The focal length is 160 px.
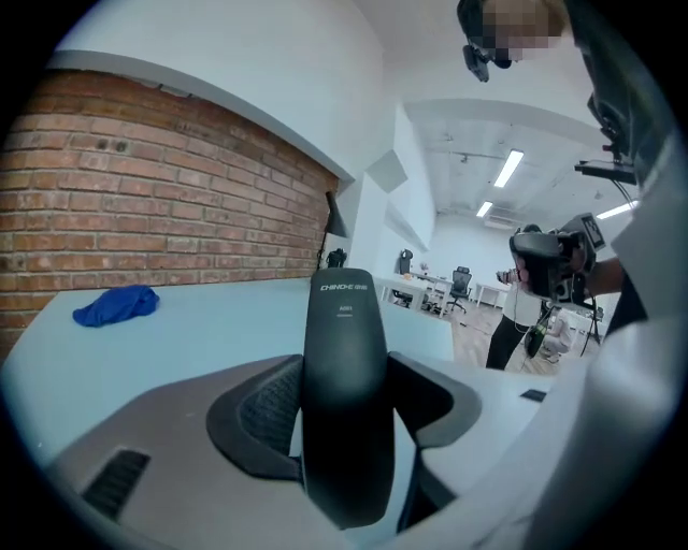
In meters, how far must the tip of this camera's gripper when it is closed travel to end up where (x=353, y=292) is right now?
0.040

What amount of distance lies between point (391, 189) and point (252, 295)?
3.971 feet

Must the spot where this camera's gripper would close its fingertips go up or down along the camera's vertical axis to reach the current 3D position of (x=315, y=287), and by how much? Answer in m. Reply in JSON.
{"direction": "up", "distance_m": 0.043}

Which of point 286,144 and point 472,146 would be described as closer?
point 286,144

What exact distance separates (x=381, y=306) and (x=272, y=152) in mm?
846

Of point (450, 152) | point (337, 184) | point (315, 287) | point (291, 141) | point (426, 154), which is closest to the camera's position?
point (315, 287)

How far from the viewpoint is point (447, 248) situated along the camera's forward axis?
202.39 inches

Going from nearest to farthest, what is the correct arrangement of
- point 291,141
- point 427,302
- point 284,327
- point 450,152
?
point 284,327 → point 291,141 → point 450,152 → point 427,302

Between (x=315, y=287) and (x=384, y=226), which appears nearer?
(x=315, y=287)

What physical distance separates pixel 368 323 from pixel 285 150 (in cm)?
85.9

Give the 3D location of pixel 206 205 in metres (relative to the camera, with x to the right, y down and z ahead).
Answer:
(-0.481, -0.242, 0.452)

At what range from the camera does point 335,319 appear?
0.356 feet

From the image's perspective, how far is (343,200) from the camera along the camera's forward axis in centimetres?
98.5

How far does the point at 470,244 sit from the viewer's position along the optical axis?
15.764 feet

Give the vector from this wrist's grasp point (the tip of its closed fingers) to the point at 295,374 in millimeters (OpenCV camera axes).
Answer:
(-39, 11, -18)

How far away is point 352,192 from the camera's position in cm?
94.5

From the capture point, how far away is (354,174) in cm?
90.0

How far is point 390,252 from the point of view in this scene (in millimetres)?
2288

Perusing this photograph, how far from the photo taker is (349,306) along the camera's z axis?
0.112 meters

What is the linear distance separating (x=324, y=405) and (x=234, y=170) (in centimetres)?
74.7

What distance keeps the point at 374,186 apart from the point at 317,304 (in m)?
1.126

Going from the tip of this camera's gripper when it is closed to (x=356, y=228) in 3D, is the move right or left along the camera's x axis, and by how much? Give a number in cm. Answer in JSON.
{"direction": "right", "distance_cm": 7.4}

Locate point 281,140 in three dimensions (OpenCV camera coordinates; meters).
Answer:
(-0.283, -0.616, 0.596)

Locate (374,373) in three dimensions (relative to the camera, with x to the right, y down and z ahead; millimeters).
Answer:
(21, 65, 95)

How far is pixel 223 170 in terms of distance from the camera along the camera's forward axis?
45.6cm

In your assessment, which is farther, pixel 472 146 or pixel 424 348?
pixel 472 146

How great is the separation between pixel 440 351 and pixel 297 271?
774 mm
